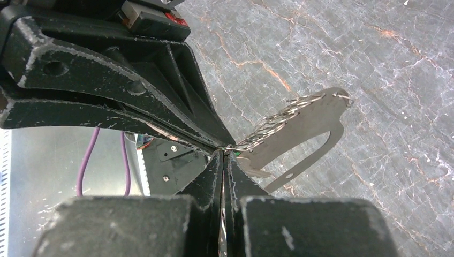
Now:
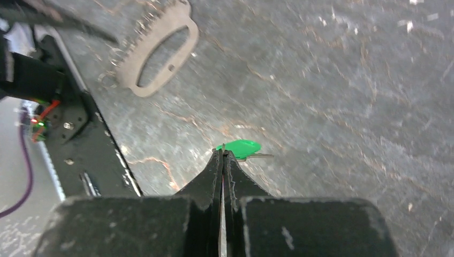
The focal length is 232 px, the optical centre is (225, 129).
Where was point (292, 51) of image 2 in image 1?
[394, 171]
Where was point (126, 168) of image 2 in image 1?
hidden
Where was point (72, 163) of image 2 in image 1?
[167, 180]
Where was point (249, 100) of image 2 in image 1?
[346, 194]
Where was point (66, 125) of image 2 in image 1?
[173, 147]
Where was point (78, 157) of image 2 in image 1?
[174, 177]
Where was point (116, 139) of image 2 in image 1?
hidden
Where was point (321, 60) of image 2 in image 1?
[417, 189]
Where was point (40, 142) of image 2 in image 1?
[140, 149]
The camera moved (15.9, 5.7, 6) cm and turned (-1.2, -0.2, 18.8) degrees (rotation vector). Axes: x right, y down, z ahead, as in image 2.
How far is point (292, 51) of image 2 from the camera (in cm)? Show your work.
Match in image 1: (394, 171)
Lens distortion: small
Corrected for the turn = (394, 171) rotated by (1.2, 0.2, -18.8) degrees = (399, 109)
Parallax in x = 399 - 292 = 107 px
Pixels from centre = 399 - 225 = 174 px
Depth = (focal length * move right - pixels from centre * move ahead) / parallax = (232 * 15.9 - 174 * 6) / 107 = (3688.8 - 1044) / 107 = 2644.8 / 107 = 24.7 cm
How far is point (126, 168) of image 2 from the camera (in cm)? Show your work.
Match in image 1: hidden, so can't triangulate
Depth by eye ≈ 30.7 cm
